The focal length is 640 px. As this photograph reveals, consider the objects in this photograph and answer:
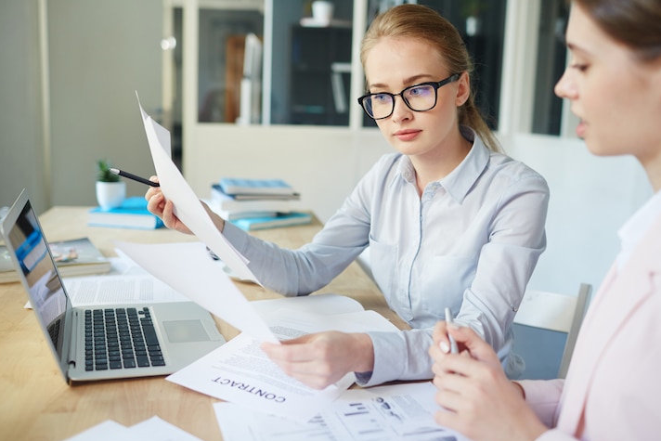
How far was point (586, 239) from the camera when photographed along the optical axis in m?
3.32

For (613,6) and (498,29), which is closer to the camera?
(613,6)

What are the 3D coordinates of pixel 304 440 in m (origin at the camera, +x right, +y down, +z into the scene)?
(-0.03, 0.27, 0.78)

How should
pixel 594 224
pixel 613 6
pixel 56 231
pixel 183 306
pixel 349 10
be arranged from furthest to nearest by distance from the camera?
pixel 349 10
pixel 594 224
pixel 56 231
pixel 183 306
pixel 613 6

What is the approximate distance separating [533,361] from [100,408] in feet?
5.00

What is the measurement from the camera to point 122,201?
7.76 ft

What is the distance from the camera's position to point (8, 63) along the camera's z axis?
3.85m

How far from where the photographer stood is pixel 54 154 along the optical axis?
4289 mm

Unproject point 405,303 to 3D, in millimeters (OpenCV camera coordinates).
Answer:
(164, 181, 1411)

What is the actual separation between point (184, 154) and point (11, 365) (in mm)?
3095

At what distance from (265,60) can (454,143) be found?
2.75 m

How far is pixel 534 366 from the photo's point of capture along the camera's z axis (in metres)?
2.10

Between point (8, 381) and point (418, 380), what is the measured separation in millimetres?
606

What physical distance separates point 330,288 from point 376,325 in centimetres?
34

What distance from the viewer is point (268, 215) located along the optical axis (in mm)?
2357

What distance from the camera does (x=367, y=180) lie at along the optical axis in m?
1.58

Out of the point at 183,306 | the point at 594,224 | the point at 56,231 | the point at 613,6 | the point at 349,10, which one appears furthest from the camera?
the point at 349,10

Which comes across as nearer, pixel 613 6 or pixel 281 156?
pixel 613 6

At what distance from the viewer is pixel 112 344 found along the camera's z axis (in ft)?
3.41

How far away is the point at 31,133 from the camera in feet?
13.0

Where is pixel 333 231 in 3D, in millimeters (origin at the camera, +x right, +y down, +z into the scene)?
(8, 27, 1574)

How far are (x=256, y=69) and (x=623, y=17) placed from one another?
348cm

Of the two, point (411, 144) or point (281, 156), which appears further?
point (281, 156)
